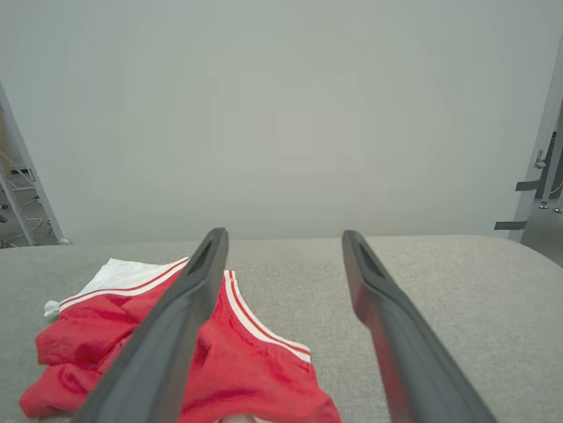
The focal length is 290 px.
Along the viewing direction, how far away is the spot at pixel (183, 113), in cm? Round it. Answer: Looking through the camera, the spot at pixel (183, 113) is about 62 centimeters away.
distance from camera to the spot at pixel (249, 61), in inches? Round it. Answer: The range from the camera to the spot at pixel (249, 61) is 22 inches.
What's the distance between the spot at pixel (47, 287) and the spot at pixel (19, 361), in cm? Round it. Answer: Going straight from the spot at pixel (47, 287) to the spot at pixel (19, 361) covers 14 centimeters.
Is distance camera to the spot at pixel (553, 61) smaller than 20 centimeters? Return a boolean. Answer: False
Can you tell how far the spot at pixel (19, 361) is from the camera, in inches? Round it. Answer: The estimated depth of the spot at pixel (19, 361) from the camera is 11 inches.
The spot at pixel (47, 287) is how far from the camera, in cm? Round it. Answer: Along the camera's viewing axis, the spot at pixel (47, 287) is 39 centimeters out.
